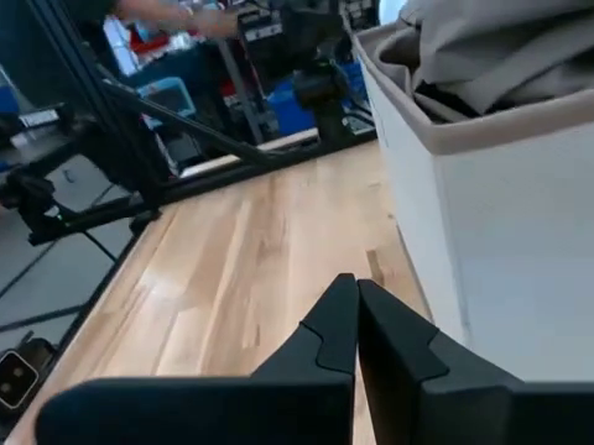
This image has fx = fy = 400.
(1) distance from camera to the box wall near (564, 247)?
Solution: 13.9 cm
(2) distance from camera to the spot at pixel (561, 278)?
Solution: 14.6 cm
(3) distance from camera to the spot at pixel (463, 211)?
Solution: 13.4 cm
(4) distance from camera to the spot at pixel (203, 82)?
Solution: 265.2 cm
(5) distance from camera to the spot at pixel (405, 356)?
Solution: 6.4 cm
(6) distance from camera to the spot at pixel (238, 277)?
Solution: 48.3 cm
